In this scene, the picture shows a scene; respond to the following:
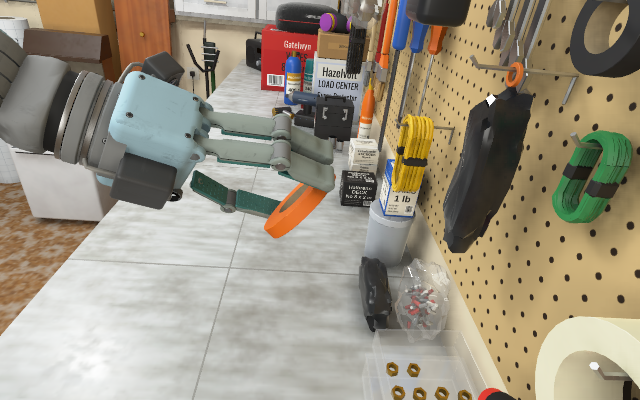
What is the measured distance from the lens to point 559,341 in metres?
0.25

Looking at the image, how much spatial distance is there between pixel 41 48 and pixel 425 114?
2.44 m

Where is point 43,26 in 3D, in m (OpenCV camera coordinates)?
(-1.696, -1.064, 2.260)

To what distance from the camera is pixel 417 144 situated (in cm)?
59.1

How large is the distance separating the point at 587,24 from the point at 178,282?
0.70m

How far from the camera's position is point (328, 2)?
235.3cm

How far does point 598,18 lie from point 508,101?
3.66 inches

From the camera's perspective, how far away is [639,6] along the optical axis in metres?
0.22

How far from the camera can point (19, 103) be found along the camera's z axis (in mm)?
219

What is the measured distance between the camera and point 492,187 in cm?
37.6

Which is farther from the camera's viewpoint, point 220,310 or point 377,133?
point 377,133

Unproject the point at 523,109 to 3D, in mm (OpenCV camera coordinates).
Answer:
(188, -84, 341)

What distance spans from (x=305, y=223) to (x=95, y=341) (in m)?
0.49

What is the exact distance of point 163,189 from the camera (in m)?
0.25

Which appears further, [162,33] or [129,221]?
[162,33]

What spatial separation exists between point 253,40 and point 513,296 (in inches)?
88.97

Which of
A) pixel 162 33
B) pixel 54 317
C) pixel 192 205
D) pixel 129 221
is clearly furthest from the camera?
pixel 162 33

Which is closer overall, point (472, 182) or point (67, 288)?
point (472, 182)

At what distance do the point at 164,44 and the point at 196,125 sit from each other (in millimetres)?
2527

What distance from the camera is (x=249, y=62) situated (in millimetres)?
2357

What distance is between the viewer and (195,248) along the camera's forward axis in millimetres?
795

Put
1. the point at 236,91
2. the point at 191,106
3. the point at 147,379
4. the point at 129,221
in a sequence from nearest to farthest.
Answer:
1. the point at 191,106
2. the point at 147,379
3. the point at 129,221
4. the point at 236,91

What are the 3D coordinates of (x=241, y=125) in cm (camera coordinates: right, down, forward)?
(-5.8, -5.5, 27.4)
